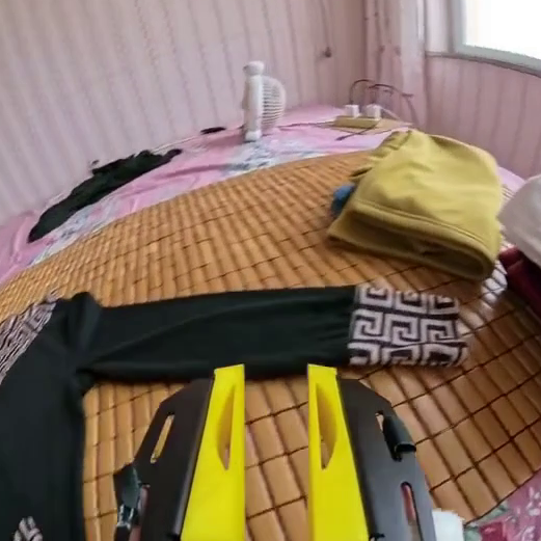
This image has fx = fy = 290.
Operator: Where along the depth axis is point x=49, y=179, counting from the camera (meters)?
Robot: 1.461 m or so.
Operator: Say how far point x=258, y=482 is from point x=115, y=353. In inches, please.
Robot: About 9.9 in apart.
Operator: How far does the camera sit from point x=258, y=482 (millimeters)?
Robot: It's 196 mm away.
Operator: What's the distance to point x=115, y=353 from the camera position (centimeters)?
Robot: Roughly 33.9 cm from the viewpoint.
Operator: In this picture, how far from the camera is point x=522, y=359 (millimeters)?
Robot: About 236 mm.
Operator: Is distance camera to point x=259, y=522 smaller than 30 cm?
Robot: yes
